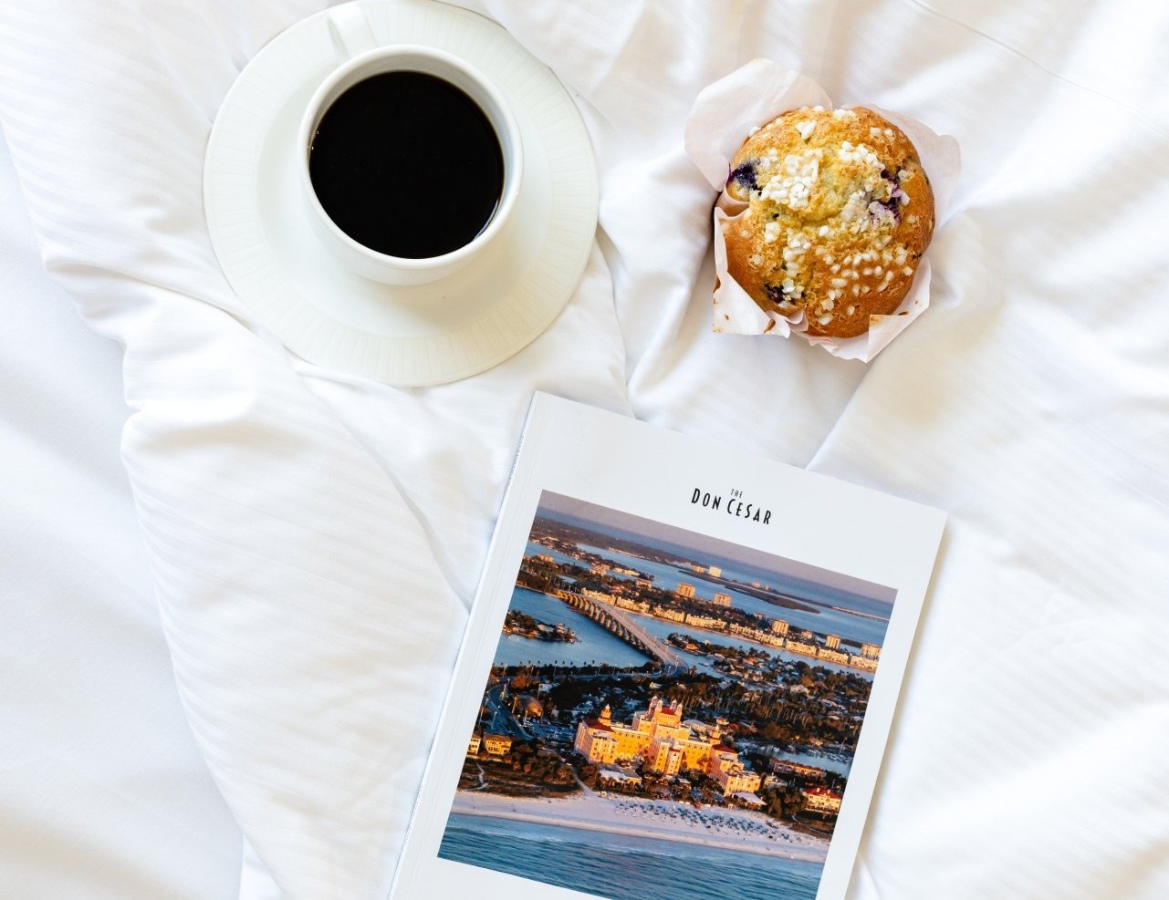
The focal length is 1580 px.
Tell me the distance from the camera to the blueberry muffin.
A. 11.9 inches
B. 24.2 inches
B
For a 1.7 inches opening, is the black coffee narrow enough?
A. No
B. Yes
A
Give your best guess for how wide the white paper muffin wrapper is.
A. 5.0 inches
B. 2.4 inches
A
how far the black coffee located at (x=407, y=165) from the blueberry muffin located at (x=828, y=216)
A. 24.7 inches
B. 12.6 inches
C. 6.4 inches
C
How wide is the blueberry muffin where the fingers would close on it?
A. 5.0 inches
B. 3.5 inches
B
